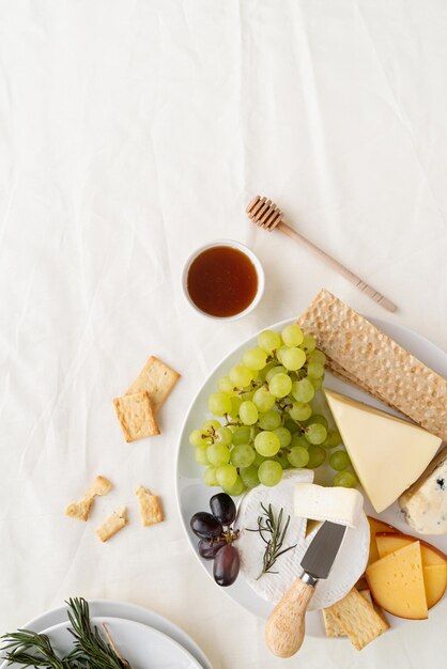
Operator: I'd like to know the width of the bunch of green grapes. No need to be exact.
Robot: 0.13 m
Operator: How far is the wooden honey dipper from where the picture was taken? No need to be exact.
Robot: 0.89 m
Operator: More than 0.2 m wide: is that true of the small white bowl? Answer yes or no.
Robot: no
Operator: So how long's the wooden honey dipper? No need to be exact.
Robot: 0.17 m
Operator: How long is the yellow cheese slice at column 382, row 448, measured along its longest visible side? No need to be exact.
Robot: 0.11 m
